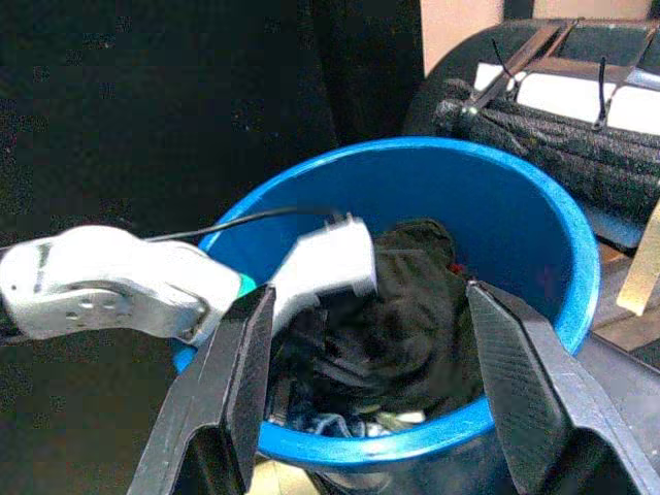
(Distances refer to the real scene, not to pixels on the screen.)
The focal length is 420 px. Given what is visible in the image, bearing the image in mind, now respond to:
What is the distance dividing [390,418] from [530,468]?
0.866 ft

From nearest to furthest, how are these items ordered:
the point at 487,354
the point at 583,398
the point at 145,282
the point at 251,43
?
the point at 583,398
the point at 487,354
the point at 145,282
the point at 251,43

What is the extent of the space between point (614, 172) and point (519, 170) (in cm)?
6.9

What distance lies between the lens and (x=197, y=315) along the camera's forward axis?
0.251 metres

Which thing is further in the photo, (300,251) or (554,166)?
(554,166)

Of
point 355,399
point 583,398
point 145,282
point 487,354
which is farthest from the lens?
point 355,399

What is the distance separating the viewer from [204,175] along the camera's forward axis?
502 mm

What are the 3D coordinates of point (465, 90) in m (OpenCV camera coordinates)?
(0.151, -0.172, 0.458)

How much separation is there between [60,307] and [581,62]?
0.459 m

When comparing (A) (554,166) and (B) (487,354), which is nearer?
(B) (487,354)

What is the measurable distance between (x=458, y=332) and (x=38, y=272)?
0.294m

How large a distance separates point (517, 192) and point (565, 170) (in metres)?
0.050

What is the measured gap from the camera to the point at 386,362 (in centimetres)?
32.8

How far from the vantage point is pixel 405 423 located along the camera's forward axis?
0.318 m

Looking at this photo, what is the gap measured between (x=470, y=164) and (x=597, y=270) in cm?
17.0

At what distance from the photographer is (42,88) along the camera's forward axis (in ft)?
1.285

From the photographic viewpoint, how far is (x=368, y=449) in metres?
0.176

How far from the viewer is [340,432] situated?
0.323 m

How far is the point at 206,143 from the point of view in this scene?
1.591ft

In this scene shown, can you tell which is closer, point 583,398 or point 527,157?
point 583,398

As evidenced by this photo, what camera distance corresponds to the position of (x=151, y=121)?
448 millimetres

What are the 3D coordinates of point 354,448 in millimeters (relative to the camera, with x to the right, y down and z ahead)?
(11, 89, 180)

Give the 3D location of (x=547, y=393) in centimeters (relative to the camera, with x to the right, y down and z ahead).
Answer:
(3.7, 2.6, 7.1)
